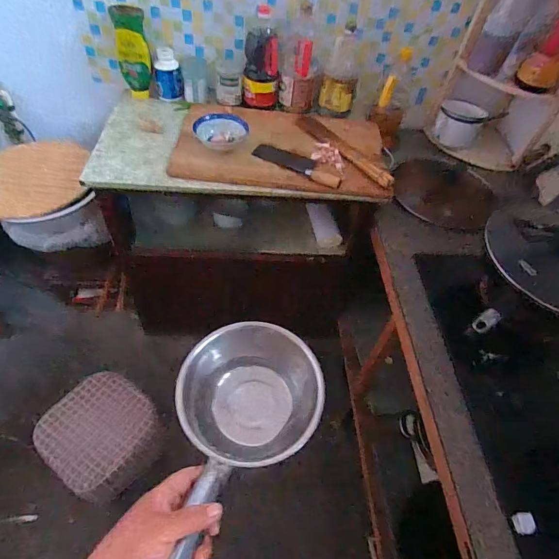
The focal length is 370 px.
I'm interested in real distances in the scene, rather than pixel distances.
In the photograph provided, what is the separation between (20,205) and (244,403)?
1.007 m

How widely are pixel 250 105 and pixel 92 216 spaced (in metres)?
0.582

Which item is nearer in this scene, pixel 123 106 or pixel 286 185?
pixel 286 185

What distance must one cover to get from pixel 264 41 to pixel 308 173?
0.451 metres

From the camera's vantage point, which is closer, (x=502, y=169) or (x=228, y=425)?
(x=228, y=425)

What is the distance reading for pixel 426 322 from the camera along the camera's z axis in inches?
32.31

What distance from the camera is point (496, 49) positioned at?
1035 millimetres

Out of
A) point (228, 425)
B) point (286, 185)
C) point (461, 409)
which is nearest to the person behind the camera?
point (228, 425)

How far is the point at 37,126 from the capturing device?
1311mm

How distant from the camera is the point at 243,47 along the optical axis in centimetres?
111.3

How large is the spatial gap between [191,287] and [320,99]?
72.8cm

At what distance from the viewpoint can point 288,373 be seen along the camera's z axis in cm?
52.8

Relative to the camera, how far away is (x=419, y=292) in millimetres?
872

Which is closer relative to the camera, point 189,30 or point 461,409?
point 461,409

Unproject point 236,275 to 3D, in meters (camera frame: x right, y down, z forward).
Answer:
(-0.148, -0.014, 1.291)

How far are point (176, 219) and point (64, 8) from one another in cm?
80.4

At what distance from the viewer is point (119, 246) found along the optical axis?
1119 mm

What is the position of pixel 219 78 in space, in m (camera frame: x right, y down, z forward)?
(-0.184, -0.616, 1.151)

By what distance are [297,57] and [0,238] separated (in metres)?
1.085

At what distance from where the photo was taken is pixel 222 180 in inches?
37.53

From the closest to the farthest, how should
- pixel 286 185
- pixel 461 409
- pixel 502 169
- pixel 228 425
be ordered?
pixel 228 425 < pixel 461 409 < pixel 286 185 < pixel 502 169

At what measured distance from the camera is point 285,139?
106.1cm

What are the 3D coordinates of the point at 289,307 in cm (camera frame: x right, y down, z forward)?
(3.5, 9.9, 133.0)
